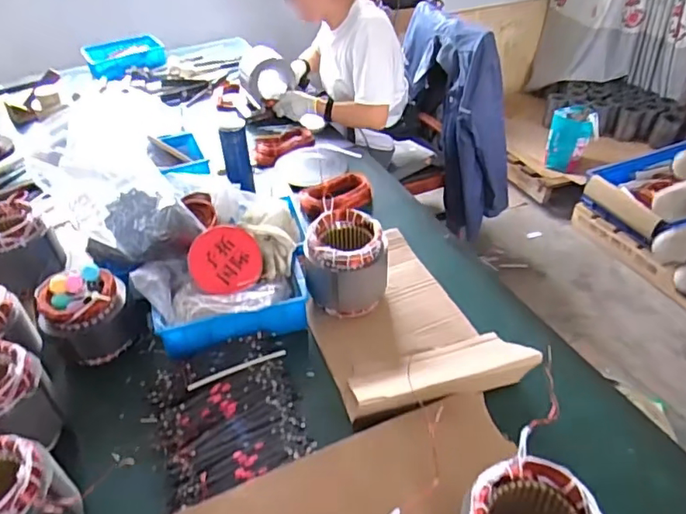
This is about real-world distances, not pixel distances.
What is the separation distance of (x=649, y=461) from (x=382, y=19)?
1448 mm

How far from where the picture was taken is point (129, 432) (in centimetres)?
92.1

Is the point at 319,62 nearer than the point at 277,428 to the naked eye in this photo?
No

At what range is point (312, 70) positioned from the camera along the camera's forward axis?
2.14m

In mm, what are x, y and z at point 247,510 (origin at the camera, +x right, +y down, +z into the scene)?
(-132, 349, 747)

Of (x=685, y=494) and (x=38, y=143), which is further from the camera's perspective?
(x=38, y=143)

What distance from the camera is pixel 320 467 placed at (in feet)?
2.63

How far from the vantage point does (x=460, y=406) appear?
2.762 ft

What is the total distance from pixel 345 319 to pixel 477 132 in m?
1.29

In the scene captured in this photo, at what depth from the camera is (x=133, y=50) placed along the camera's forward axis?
238.7cm

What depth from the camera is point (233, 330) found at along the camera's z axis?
1009mm

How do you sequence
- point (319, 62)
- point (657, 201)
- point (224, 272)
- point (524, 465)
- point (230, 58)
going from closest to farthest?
point (657, 201) → point (524, 465) → point (224, 272) → point (319, 62) → point (230, 58)

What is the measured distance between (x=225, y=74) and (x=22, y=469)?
74.95 inches

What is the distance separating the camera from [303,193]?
141.0 cm

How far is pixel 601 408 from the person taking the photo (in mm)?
847

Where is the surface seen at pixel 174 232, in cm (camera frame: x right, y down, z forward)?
(-33.2, -4.9, 107.5)

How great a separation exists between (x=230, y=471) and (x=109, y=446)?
246 millimetres

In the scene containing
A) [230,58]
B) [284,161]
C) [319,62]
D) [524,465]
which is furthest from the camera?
[230,58]

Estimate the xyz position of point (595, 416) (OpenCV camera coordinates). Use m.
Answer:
(0.393, 0.249, 0.846)

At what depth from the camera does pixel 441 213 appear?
2.49 m

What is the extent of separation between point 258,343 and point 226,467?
25.3cm

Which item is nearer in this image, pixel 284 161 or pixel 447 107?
pixel 284 161

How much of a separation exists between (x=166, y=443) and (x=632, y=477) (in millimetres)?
708
